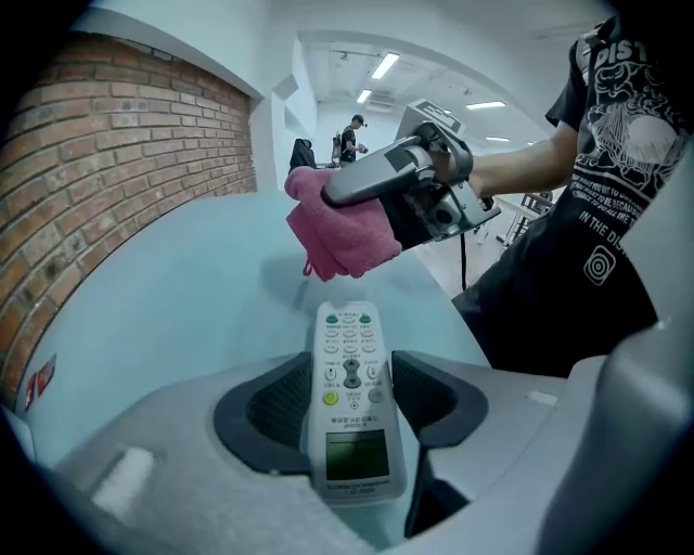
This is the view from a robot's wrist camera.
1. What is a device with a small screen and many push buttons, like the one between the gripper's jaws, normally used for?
It is normally used to control an appliance, such as an air conditioner, from a distance.
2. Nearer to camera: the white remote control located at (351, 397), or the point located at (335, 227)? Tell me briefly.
The nearer one is the white remote control.
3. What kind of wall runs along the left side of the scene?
A brick wall runs along the left side.
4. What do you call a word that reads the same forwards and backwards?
a palindrome
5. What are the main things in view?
a remote control, a pink cloth, grippers, a table, people, a brick wall
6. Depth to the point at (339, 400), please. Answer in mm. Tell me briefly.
I'd estimate 75 mm.
